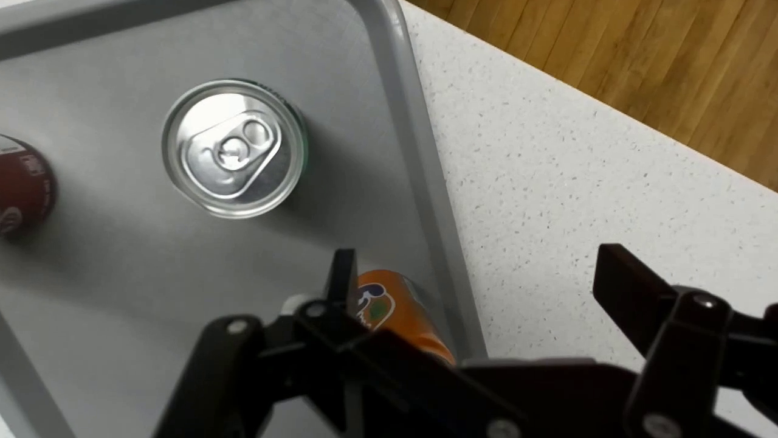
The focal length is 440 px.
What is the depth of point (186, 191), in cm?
17.4
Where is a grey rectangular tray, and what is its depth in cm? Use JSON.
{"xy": [134, 268], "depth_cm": 27.9}
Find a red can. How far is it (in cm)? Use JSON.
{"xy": [25, 171], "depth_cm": 23.5}
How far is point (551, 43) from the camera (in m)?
1.17
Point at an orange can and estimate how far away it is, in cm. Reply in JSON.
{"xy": [385, 306], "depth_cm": 25.1}
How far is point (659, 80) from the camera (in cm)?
125.5
